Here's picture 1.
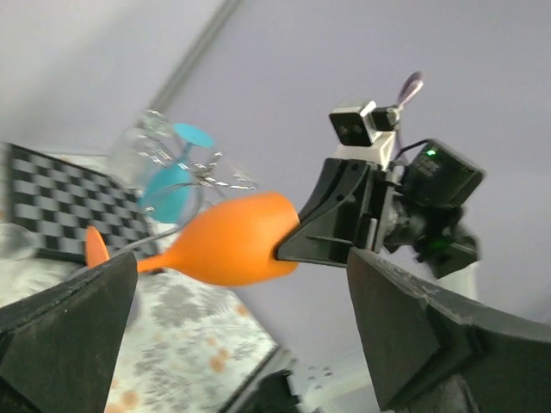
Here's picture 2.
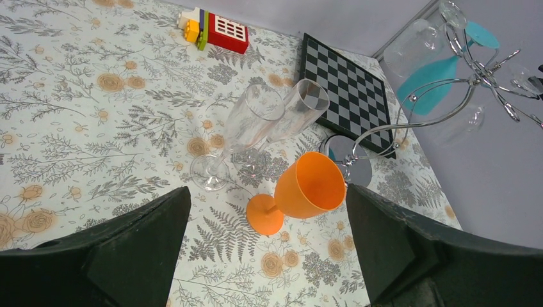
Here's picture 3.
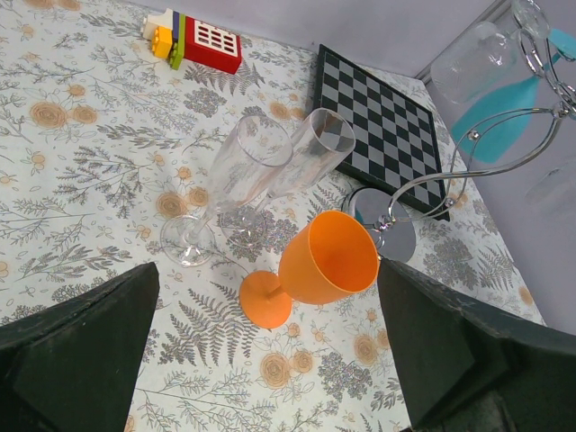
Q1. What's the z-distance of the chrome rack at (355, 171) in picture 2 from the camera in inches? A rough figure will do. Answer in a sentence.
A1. The chrome rack at (355, 171) in picture 2 sits about 25 in away.

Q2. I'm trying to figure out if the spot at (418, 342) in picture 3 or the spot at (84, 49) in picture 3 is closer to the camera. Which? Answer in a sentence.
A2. I'd say the spot at (418, 342) in picture 3.

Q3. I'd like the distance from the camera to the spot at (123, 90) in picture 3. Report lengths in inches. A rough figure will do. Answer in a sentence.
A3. It's roughly 21 in from the lens.

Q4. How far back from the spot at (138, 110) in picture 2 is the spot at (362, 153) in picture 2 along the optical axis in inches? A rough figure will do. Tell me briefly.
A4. About 8 in further away.

